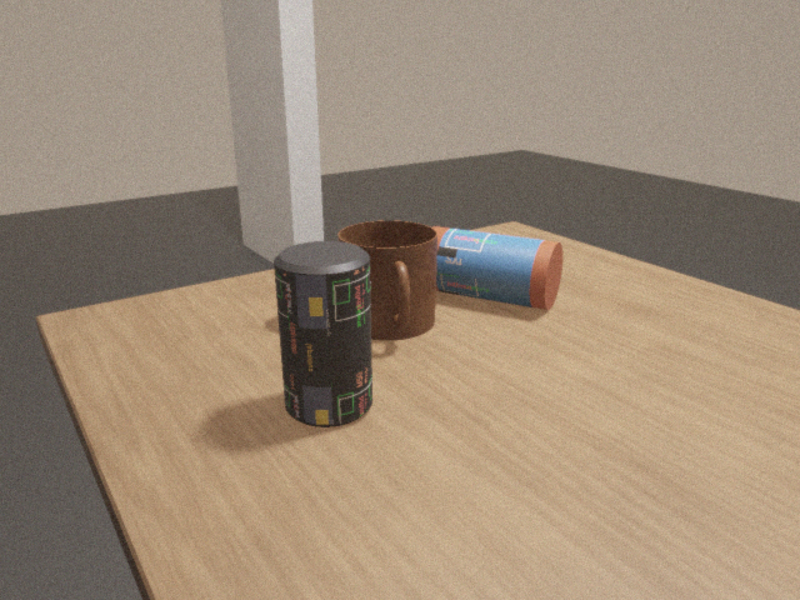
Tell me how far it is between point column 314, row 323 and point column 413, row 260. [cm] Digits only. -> 16.9
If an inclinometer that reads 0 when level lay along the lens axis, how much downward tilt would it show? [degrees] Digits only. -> 22
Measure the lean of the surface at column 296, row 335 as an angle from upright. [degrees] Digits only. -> 0
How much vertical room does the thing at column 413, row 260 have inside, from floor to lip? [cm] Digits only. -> 8.7
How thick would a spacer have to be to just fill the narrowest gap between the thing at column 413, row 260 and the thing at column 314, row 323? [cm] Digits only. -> 7.1
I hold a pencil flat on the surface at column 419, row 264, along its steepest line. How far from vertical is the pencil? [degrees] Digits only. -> 1
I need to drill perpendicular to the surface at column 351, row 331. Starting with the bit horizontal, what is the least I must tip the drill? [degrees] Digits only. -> 0
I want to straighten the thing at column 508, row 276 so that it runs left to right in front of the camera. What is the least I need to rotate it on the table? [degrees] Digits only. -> 27
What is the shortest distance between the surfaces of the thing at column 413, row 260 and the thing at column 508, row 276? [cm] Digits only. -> 2.3
